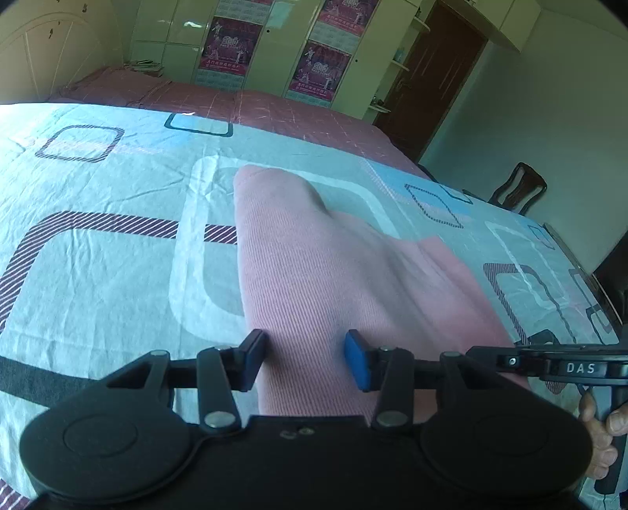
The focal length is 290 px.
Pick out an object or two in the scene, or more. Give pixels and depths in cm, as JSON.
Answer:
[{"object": "pink bedspread", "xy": [236, 102], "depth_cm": 132.2}, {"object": "wooden chair", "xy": [518, 188], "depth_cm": 204.4}, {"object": "dark door", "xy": [440, 71], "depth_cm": 240.2}, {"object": "pink ribbed garment", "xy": [314, 267], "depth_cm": 17.8}]

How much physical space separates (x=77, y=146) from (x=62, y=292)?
205mm

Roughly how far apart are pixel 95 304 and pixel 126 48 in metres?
2.313

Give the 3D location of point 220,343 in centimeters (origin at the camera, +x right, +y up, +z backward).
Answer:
(-5.4, -4.6, -17.4)

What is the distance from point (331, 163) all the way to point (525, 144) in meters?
2.701

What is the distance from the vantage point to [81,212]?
185mm

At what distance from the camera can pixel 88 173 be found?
0.216 m

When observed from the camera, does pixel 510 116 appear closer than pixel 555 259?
No

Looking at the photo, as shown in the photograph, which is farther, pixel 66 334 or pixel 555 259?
pixel 555 259

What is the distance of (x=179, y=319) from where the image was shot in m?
0.174

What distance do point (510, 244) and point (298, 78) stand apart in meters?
2.099

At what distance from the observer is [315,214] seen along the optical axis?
220 mm

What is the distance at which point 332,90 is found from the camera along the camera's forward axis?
2.086 m

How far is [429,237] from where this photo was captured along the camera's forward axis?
33.5 cm

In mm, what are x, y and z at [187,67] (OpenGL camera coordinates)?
(-882, 1491, -1667)

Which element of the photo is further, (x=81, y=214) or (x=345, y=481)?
(x=81, y=214)

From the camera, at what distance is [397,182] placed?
0.463 meters

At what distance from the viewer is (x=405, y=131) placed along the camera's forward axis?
2.937m
